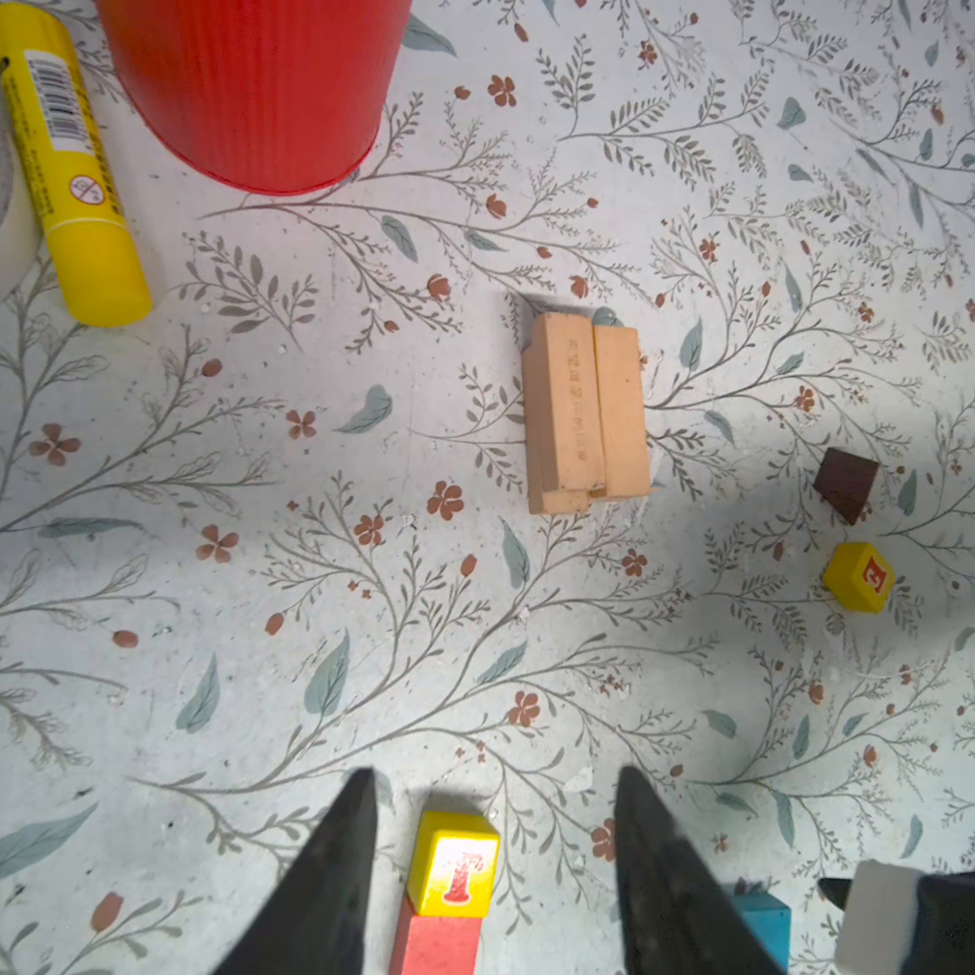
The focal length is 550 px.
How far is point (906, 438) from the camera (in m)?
0.379
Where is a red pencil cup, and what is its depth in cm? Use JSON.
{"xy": [257, 83], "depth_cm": 18.0}
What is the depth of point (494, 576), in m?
0.253
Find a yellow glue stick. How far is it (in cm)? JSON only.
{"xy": [79, 208], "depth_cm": 18.3}
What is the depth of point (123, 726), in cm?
19.4
